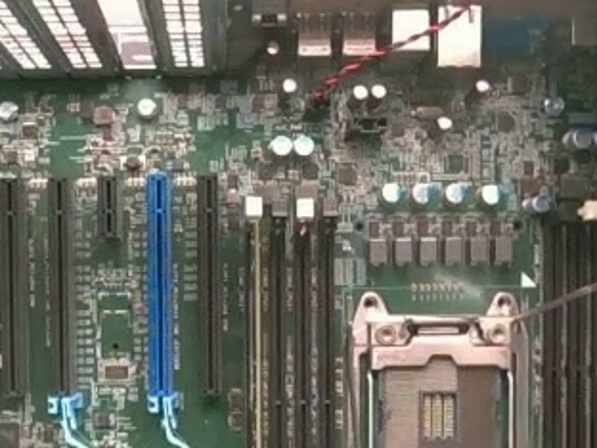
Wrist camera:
farther from lens, point x=511, y=255 or point x=132, y=39: point x=511, y=255
point x=450, y=69 depth estimate: 308 millimetres
point x=416, y=100 camera depth: 331 millimetres
depth reading for point x=123, y=66: 309 millimetres
true distance point x=450, y=69 to point x=284, y=305: 113 millimetres
est. distance point x=123, y=66 to point x=511, y=255: 179 millimetres
point x=490, y=299 range from camera: 326 millimetres
point x=490, y=299 ↔ point x=132, y=39 distance: 179 millimetres
